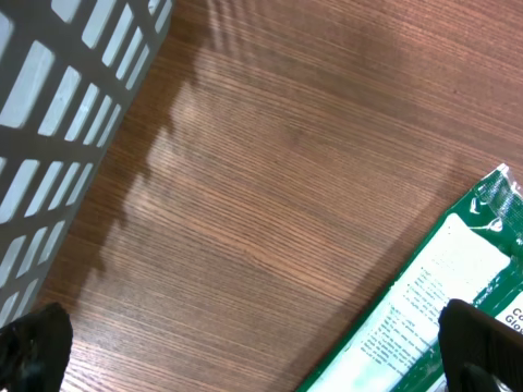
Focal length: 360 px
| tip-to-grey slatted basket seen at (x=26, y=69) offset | Left: 6.5 centimeters; up: 6.1 centimeters; forward: 3.6 centimeters. |
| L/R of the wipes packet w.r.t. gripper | Right. |
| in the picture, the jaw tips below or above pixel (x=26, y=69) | Below. |
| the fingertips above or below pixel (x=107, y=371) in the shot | Above. |
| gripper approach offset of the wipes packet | 13.3 centimeters. |
